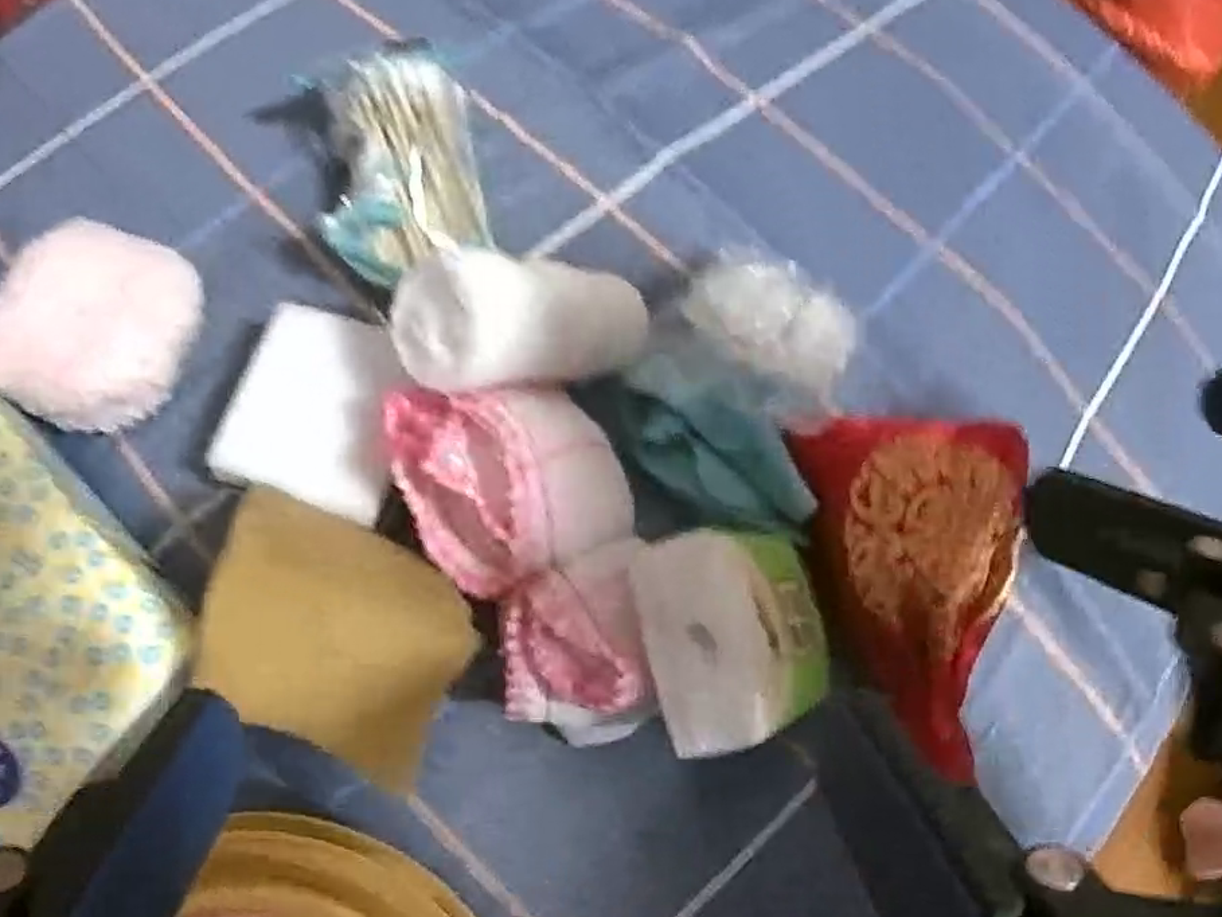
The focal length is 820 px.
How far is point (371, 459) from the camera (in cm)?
22.1
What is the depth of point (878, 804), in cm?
8.9
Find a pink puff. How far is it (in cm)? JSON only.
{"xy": [90, 342], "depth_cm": 22.2}
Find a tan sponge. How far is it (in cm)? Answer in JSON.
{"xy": [332, 624], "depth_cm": 16.3}
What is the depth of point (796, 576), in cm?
21.1
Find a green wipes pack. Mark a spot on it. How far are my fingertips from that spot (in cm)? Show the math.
Where the fingertips would meet: pixel (523, 692), depth ≈ 13.1 cm
Green wipes pack: pixel (731, 638), depth ≈ 17.4 cm
Forward = object depth − fingertip depth = 17.4 − 13.1 = 4.3 cm
Right of the fingertips ≈ 4.6 cm
Down from the fingertips ≈ 0.0 cm
Straight-line distance = √(forward² + right² + down²) = √(4.3² + 4.6² + 0.0²) = 6.3 cm
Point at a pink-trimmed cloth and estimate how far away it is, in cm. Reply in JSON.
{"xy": [514, 490], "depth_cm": 20.0}
